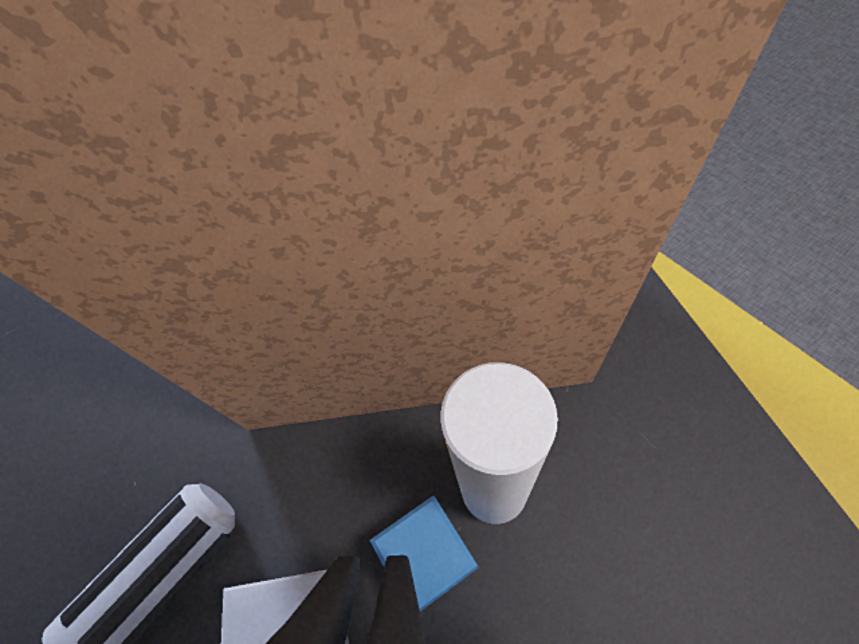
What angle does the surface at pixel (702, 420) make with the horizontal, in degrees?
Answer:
Approximately 0 deg.
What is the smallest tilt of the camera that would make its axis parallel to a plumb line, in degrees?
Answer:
Approximately 29 deg.
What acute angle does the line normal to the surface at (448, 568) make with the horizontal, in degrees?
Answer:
Approximately 89 deg.
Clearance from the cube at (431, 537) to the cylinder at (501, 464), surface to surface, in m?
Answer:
Approximately 0.007 meters.
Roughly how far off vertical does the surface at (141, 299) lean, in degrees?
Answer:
Approximately 0 deg.
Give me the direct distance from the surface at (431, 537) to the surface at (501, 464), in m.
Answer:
Approximately 0.064 meters.
